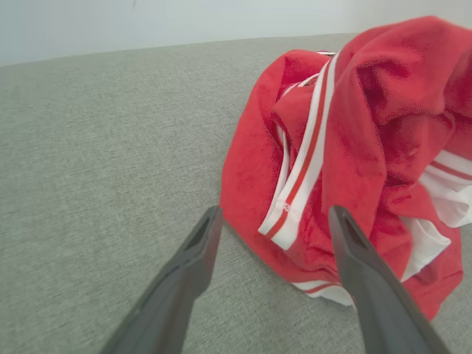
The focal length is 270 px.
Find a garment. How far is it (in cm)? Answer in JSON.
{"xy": [382, 123], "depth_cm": 12.3}
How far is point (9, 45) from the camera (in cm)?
35.1
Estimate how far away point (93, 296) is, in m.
0.131
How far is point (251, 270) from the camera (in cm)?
15.8
